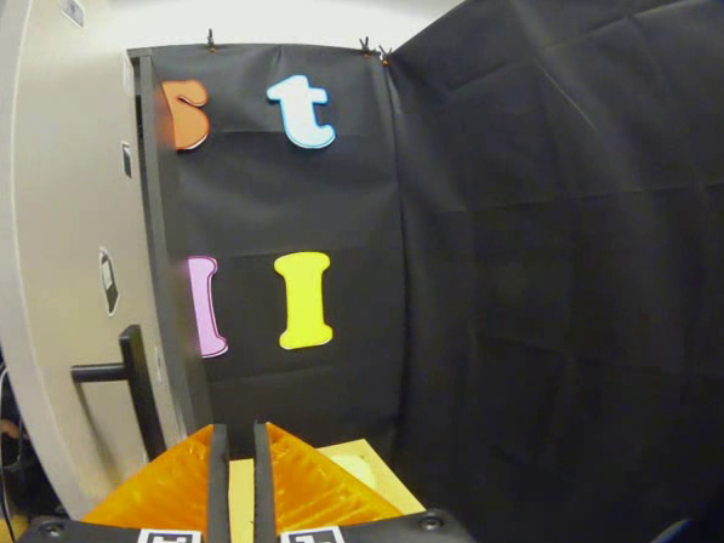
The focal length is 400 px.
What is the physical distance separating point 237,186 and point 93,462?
1.016m

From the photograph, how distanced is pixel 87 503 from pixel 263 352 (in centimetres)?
101.4

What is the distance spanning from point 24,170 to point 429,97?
3.994 feet

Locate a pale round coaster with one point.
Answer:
[355,468]

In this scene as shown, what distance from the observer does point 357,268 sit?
1215 mm

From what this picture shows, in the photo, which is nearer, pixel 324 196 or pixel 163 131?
pixel 163 131

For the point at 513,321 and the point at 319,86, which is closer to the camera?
the point at 513,321

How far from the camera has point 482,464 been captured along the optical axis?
1040 millimetres

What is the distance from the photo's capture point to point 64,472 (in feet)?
0.351

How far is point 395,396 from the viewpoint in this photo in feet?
4.318

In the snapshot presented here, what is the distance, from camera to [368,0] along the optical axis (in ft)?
4.230

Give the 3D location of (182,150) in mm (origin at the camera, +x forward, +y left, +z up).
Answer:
(966, 493, 393)

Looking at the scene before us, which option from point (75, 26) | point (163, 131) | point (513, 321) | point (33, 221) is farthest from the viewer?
point (513, 321)

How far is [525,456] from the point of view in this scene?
0.910m

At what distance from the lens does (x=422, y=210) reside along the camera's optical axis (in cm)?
122.9

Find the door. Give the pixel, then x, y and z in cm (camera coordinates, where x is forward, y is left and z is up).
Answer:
[52, 228], at (13.3, 13.7, 2.1)

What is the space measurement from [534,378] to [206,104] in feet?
4.137

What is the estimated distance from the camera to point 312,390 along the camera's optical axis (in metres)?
1.177

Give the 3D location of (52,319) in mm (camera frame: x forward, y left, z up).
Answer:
(123, 125, -26)
